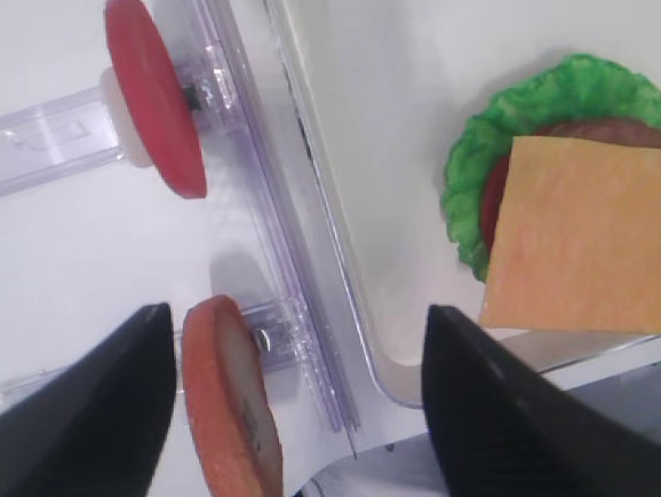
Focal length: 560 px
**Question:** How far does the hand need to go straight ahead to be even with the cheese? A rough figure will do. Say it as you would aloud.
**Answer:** Twelve centimetres

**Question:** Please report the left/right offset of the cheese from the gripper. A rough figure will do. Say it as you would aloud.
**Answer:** Twelve centimetres to the right

